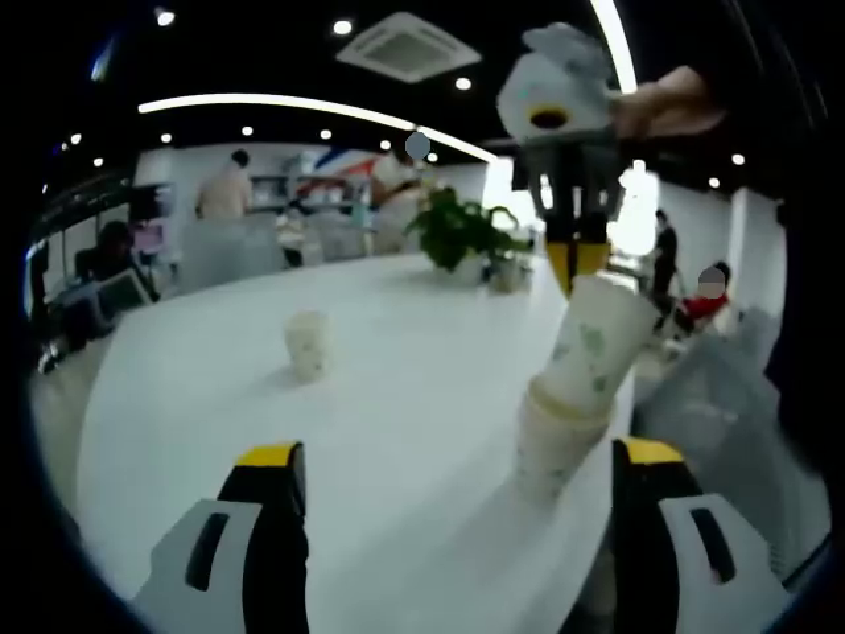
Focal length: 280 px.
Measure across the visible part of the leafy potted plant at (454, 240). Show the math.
Physical size ≈ 25.7 cm
Edge pixels: (432, 260), (494, 207)
Size in pixels = √((494 - 432)² + (260 - 207)²) = 82 px
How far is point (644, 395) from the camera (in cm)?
34.4
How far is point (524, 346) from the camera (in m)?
0.512
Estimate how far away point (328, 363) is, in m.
0.389
